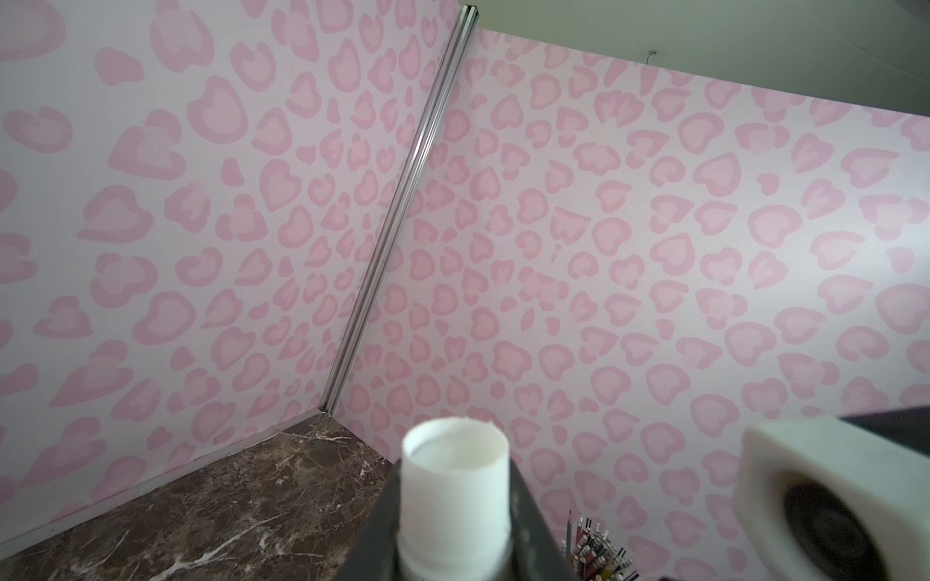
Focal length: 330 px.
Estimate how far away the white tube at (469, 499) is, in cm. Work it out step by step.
Real span: about 2.2 cm
Edge pixels: (400, 499), (508, 499)
Span in the image = 508 - 400 = 108 px
Depth = focal length * real span / span in the image = 330 * 2.2 / 108 = 6.7 cm
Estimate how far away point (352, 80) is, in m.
0.56
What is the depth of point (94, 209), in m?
0.34
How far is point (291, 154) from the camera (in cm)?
51.9
